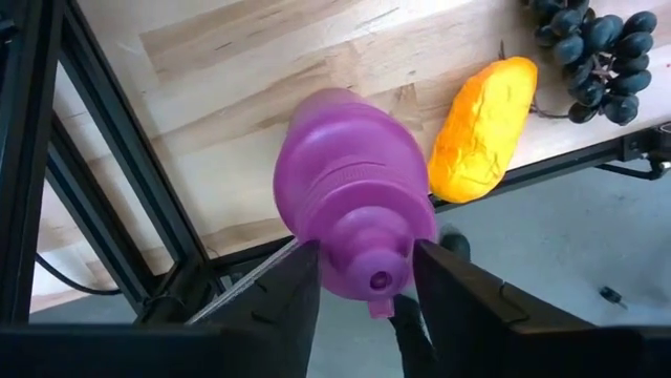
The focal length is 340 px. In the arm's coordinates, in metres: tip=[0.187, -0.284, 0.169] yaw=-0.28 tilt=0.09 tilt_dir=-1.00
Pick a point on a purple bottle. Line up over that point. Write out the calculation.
Purple bottle: at (351, 194)
Where the gripper would land: (369, 251)
Offset right in the image ≈ -0.006 m
Offset up in the image ≈ 0.018 m
Image right, in the arm's axes = (cos(yaw), sin(yaw)) = (cos(-0.28), sin(-0.28)) = (0.961, -0.276)
Image up, in the arm's axes = (-sin(yaw), cos(yaw)) = (0.276, 0.961)
Move = offset right · image right + offset up · image up = -0.006 · (0.961, -0.276) + 0.018 · (0.276, 0.961) = (-0.001, 0.019) m
New position = tip + move = (0.187, -0.284) + (-0.001, 0.019) = (0.186, -0.265) m
Length of the move = √((-0.001)² + 0.019²) = 0.019 m
Lined up before the move (within 0.02 m)? 0.019 < 0.02, so yes
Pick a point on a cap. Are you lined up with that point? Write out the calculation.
Cap: at (362, 257)
Where the gripper would land: (369, 251)
Offset right in the image ≈ -0.004 m
Offset up in the image ≈ 0.004 m
Image right, in the arm's axes = (cos(yaw), sin(yaw)) = (cos(-0.28), sin(-0.28)) = (0.961, -0.276)
Image up, in the arm's axes = (-sin(yaw), cos(yaw)) = (0.276, 0.961)
Move = offset right · image right + offset up · image up = -0.004 · (0.961, -0.276) + 0.004 · (0.276, 0.961) = (-0.003, 0.005) m
New position = tip + move = (0.187, -0.284) + (-0.003, 0.005) = (0.184, -0.279) m
Length of the move = √((-0.003)² + 0.005²) = 0.006 m
Lined up (within 0.02 m)? 0.006 < 0.02, so yes
